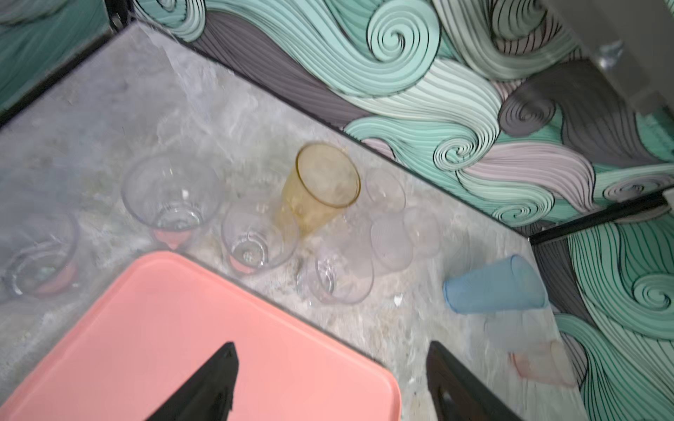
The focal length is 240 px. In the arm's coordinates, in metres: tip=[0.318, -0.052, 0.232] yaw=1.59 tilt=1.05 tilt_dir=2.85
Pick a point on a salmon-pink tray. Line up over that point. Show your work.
Salmon-pink tray: pixel (169, 312)
Going straight down, the gripper lands at: (238, 351)
Error right in the picture ≈ -0.080 m
Error up in the picture ≈ 0.036 m
Picture right, in the arm's axes = (cos(yaw), sin(yaw)) = (cos(1.59), sin(1.59)) = (-0.019, 1.000)
Picture up, in the arm's axes = (-sin(yaw), cos(yaw)) = (-1.000, -0.019)
Move = error right * picture right + error up * picture up = -0.080 * (-0.019, 1.000) + 0.036 * (-1.000, -0.019) = (-0.034, -0.081) m
Target = tip + move = (0.318, -0.052) + (-0.034, -0.081) = (0.284, -0.133) m
Length of the move = sqrt((-0.034)^2 + (-0.081)^2) = 0.088 m
Lined up already (within 0.02 m)? 0.088 >= 0.02, so no
